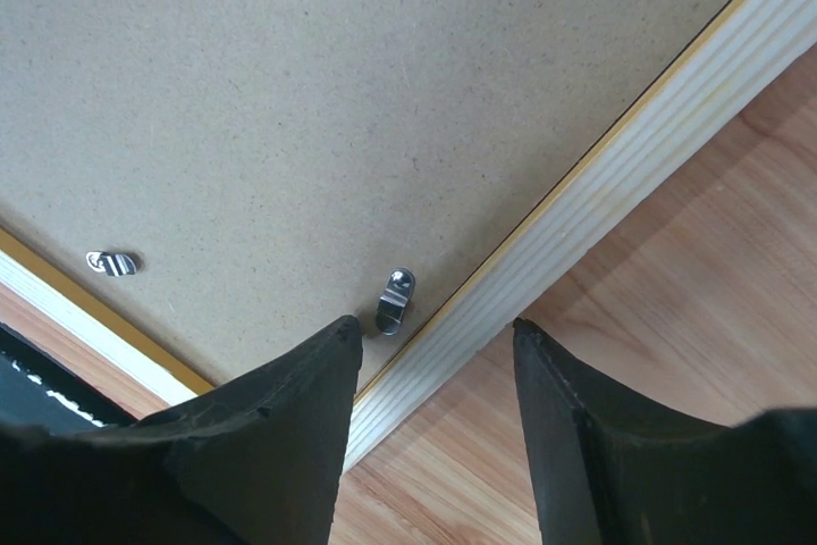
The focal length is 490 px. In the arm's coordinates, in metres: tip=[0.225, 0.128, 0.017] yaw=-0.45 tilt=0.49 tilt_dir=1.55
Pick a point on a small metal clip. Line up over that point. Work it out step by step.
Small metal clip: pixel (394, 300)
Where the gripper would land: (438, 328)
Offset right in the image ≈ -0.014 m
Offset up in the image ≈ 0.009 m
Image right, in the arm's axes = (cos(yaw), sin(yaw)) = (cos(-0.45), sin(-0.45)) = (0.900, -0.435)
Image up, in the arm's axes = (-sin(yaw), cos(yaw)) = (0.435, 0.900)
Move = offset right · image right + offset up · image up = -0.014 · (0.900, -0.435) + 0.009 · (0.435, 0.900) = (-0.009, 0.014) m
Goal = tip + move = (0.225, 0.128) + (-0.009, 0.014) = (0.216, 0.142) m
Distance to move = √((-0.009)² + 0.014²) = 0.017 m
Already lined up (within 0.02 m)? 0.017 < 0.02, so yes
